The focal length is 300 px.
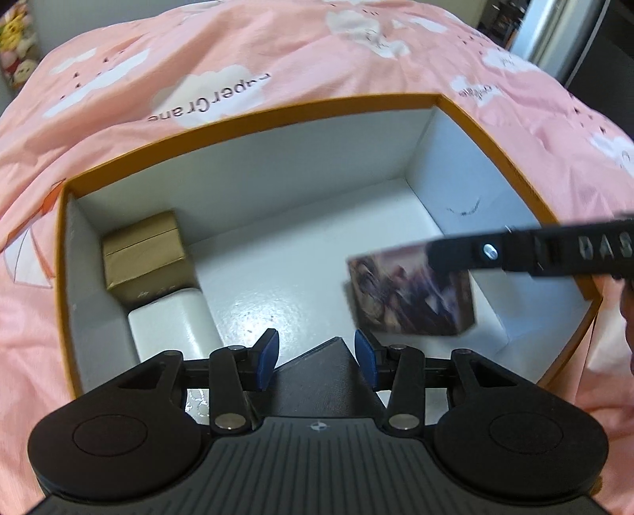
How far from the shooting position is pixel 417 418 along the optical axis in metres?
0.060

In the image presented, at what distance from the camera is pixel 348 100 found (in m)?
0.180

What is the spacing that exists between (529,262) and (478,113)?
48.9 centimetres

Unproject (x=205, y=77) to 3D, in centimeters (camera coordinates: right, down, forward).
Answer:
(-15.2, -25.4, 32.3)

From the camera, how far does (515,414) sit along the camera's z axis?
5.3 centimetres

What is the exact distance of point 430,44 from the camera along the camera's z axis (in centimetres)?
59.9

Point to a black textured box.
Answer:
(321, 380)

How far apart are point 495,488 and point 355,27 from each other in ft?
2.091

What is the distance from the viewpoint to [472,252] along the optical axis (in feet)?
0.396

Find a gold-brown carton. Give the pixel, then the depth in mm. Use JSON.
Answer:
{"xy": [143, 253], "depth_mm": 166}

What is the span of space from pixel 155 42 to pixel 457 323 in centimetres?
54.6

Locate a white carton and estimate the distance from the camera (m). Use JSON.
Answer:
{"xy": [170, 321], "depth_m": 0.178}

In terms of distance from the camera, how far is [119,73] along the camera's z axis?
10.70 inches

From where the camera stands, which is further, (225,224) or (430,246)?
(225,224)

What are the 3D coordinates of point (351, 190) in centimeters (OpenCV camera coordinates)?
(3.3, -7.2, 28.2)

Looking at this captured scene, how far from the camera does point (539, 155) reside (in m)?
0.237

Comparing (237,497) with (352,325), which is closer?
(237,497)

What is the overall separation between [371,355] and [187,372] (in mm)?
67

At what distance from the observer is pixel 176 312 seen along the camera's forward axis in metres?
0.182

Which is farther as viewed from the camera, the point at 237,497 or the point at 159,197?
the point at 159,197
